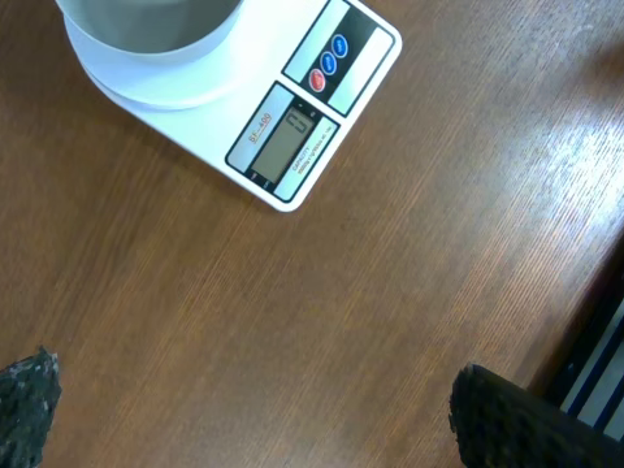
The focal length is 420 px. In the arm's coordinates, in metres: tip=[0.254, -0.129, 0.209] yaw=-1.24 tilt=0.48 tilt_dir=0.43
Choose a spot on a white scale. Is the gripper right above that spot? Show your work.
White scale: at (259, 105)
Where the gripper would land: (276, 287)
Gap right in the image ≈ -0.012 m
Gap up in the image ≈ 0.128 m
Image right, in the arm's axes = (cos(yaw), sin(yaw)) = (cos(-1.24), sin(-1.24)) = (0.325, -0.946)
Image up, in the arm's axes = (-sin(yaw), cos(yaw)) = (0.946, 0.325)
Move = gap right × image right + gap up × image up = -0.012 × (0.325, -0.946) + 0.128 × (0.946, 0.325) = (0.117, 0.053) m
Goal = tip + move = (0.254, -0.129) + (0.117, 0.053) = (0.371, -0.076) m
Distance to move = √(0.117² + 0.053²) = 0.128 m
Lined up (within 0.02 m)? 0.128 ≥ 0.02, so no
